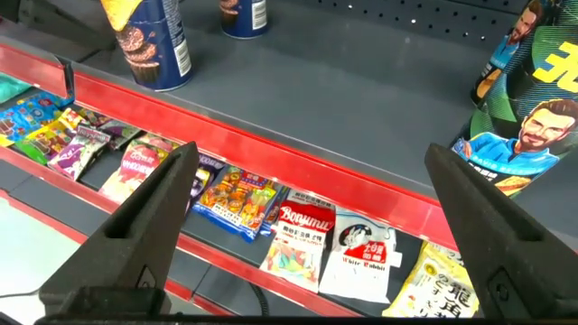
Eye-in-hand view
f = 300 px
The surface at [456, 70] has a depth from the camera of 15 inches.
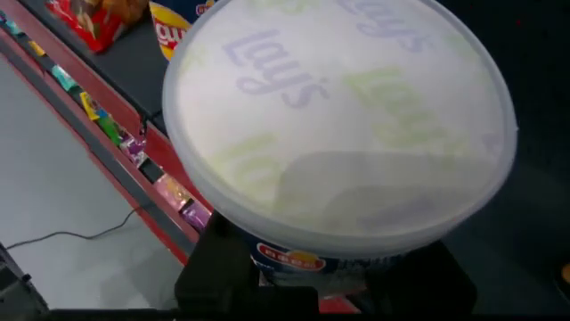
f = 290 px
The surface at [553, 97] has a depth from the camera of 13 inches.
